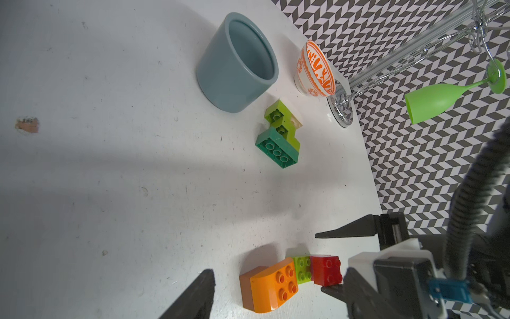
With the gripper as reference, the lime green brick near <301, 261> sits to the right.
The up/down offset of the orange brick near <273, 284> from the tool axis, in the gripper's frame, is 0.10 metres down.
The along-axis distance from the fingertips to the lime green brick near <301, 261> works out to 0.10 metres.
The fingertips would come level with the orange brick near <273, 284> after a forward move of 0.06 metres.
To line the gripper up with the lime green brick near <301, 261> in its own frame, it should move 0.04 metres right and 0.12 metres down.
